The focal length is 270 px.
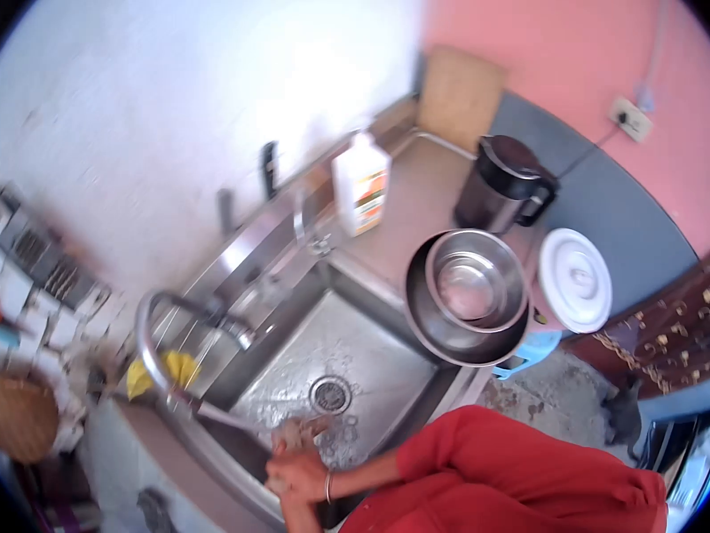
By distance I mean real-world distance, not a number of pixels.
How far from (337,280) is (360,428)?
435 millimetres

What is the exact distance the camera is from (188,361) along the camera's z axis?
407 mm

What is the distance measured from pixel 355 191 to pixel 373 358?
1.530 ft

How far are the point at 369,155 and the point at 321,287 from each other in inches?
15.66

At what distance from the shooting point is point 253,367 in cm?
72.3

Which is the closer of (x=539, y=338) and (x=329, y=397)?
(x=329, y=397)

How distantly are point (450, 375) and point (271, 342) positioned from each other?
0.52 m

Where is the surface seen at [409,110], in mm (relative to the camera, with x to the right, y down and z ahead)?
(179, -521, 791)

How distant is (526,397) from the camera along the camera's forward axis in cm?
125.1

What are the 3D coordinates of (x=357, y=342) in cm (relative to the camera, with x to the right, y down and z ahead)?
(0.8, 22.2, 77.3)

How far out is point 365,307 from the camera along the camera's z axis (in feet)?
2.62

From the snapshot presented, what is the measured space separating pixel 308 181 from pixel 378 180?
0.651 feet

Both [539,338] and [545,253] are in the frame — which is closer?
[545,253]

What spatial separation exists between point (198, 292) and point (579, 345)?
2111mm

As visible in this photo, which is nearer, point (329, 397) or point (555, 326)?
point (329, 397)

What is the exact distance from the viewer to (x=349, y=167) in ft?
1.65

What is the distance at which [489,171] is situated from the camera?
53.5 cm

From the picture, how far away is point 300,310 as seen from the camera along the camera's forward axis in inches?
29.08

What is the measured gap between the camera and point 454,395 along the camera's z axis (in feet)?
1.68

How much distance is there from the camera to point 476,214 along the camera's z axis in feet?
2.14

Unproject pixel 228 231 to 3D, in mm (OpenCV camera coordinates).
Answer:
(-254, -70, 505)
